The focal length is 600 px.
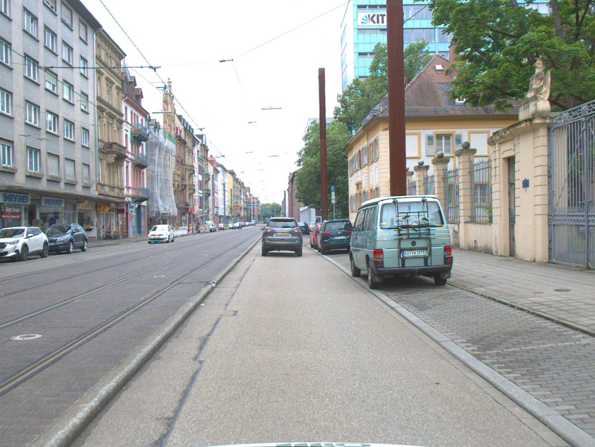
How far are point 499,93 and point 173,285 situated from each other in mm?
13681

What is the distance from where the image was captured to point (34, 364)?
19.9 feet

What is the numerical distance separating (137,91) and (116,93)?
1195 centimetres

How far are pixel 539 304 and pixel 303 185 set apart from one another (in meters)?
52.0

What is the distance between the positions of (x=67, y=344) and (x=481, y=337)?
5.27 meters

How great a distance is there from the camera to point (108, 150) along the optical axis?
57642 millimetres

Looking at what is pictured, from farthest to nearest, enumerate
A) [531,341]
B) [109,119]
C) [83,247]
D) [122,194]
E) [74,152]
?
1. [122,194]
2. [109,119]
3. [74,152]
4. [83,247]
5. [531,341]

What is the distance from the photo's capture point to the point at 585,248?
592 inches

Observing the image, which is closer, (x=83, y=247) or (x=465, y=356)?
(x=465, y=356)

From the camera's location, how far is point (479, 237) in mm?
22888

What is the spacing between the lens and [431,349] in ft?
24.3

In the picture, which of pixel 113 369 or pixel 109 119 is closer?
pixel 113 369

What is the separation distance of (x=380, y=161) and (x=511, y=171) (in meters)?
20.2

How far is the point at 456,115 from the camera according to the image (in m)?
39.1

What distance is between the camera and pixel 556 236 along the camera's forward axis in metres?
16.7

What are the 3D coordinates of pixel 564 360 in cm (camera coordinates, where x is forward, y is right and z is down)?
(661, 292, 143)

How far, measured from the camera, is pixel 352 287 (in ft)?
47.2

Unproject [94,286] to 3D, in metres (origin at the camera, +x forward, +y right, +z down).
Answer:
(13.68, -4.65, 1.37)

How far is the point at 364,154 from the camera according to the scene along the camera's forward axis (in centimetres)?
4478

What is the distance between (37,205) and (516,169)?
110 feet

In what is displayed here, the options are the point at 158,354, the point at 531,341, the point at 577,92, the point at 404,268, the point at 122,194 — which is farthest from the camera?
the point at 122,194

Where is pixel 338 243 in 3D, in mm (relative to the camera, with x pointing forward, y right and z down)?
(27970, 1900, 882)

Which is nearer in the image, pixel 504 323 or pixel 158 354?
pixel 158 354
